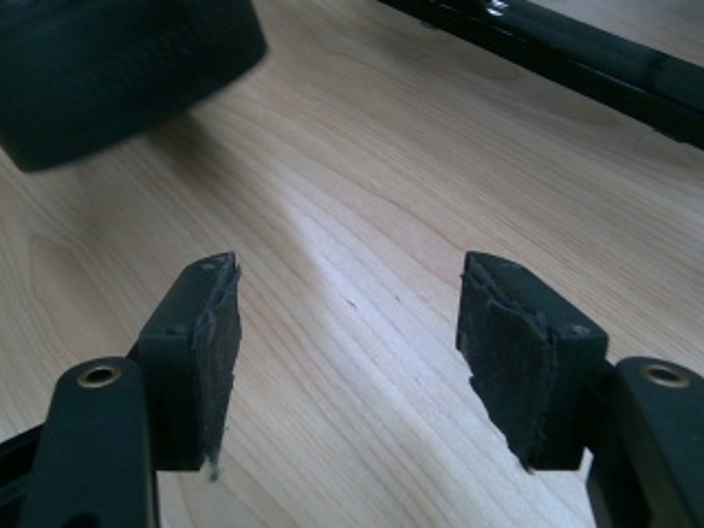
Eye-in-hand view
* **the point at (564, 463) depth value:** 7.7 centimeters
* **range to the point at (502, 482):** 14.9 centimeters
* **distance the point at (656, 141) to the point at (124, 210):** 23.4 centimeters
